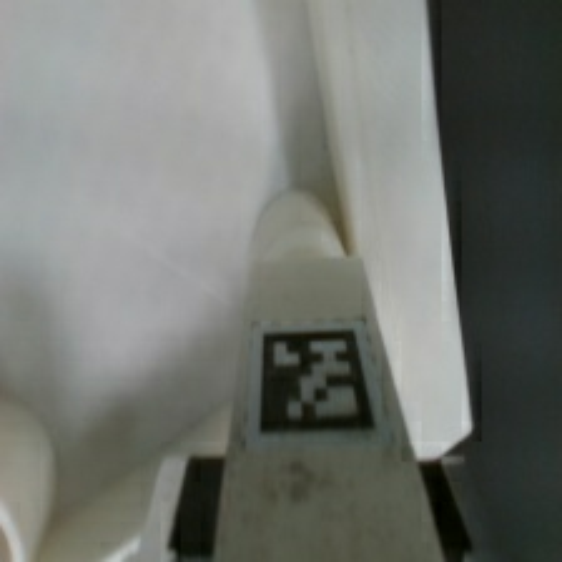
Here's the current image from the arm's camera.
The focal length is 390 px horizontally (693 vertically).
**Question:** whats closer to the camera the spot at (495, 462) or the spot at (66, 375)
Reply in plain English.
**Answer:** Going with the spot at (66, 375).

**Question:** How far apart are the spot at (349, 194) and the spot at (164, 342) in real space, point to point in inches? Reply in plain English.
**Answer:** Roughly 3.0 inches in a straight line.

**Question:** Which is nearer to the camera, would you say: the spot at (33, 81) or the spot at (164, 342)? Reply in plain English.
**Answer:** The spot at (33, 81).

